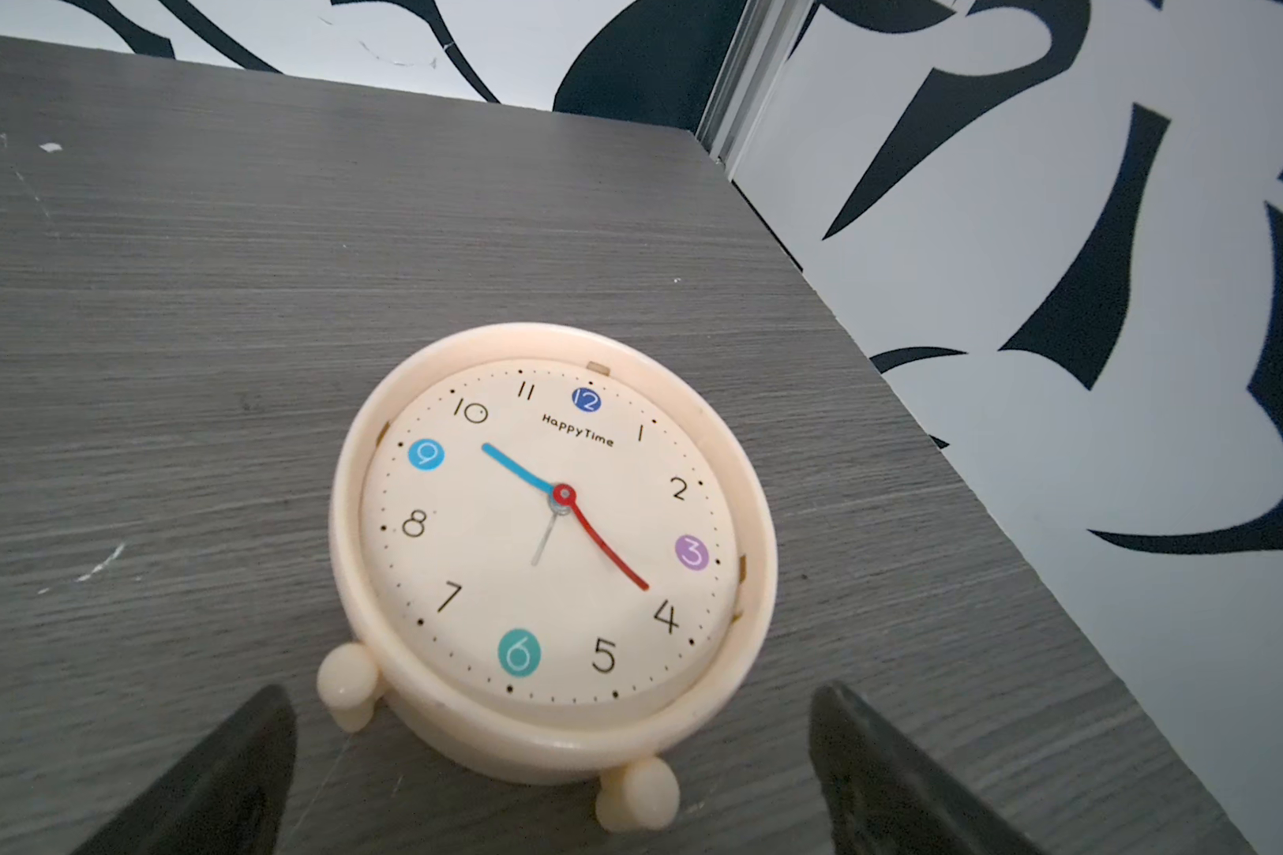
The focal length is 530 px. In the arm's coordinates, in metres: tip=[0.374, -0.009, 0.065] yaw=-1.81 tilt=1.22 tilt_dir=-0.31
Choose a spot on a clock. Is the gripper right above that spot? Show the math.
Clock: pixel (551, 531)
Spot straight below the gripper: (542, 728)
Error right in the picture ≈ 0.002 m
Error up in the picture ≈ 0.044 m
Picture right, in the arm's axes = (cos(yaw), sin(yaw)) = (cos(-1.81), sin(-1.81)) = (-0.237, -0.972)
Picture up, in the arm's axes = (-sin(yaw), cos(yaw)) = (0.972, -0.237)
Move = error right * picture right + error up * picture up = 0.002 * (-0.237, -0.972) + 0.044 * (0.972, -0.237) = (0.042, -0.012) m
Target = tip + move = (0.374, -0.009) + (0.042, -0.012) = (0.416, -0.021) m
Length of the move = sqrt(0.042^2 + (-0.012)^2) = 0.044 m
Lined up (within 0.02 m)? 0.044 >= 0.02, so no
